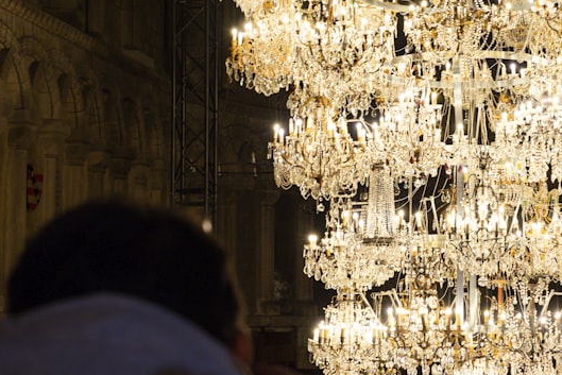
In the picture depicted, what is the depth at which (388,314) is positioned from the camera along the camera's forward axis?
843cm

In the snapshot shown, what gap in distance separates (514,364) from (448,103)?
2.73 metres

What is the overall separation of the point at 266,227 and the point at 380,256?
1195 cm

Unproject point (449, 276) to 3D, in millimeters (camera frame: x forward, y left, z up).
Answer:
(8791, -1113, -588)

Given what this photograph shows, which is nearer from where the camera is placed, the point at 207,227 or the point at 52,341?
the point at 52,341

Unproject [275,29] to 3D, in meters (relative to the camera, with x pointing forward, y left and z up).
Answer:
(8.15, 0.03, 0.97)

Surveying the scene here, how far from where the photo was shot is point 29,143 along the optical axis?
14419 mm

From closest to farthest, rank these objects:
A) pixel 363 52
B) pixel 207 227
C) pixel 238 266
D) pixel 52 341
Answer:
pixel 52 341
pixel 207 227
pixel 363 52
pixel 238 266

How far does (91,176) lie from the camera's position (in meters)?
16.6

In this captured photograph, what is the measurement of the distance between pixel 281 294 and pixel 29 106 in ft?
25.8

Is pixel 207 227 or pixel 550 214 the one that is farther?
pixel 550 214

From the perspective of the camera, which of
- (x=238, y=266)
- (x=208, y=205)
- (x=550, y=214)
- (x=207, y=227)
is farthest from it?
(x=238, y=266)

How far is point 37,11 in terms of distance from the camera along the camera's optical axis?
559 inches

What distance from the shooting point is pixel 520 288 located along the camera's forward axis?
858cm

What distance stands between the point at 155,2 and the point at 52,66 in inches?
171

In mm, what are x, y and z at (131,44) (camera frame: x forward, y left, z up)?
(17283, 1938, 1856)

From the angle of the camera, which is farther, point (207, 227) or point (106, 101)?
point (106, 101)

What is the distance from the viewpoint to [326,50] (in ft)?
26.5

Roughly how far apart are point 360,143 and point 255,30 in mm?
1113

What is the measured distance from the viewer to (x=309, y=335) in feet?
67.1

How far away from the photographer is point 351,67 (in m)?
8.10

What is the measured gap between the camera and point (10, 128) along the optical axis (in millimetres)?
14198

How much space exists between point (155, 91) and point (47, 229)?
1742cm
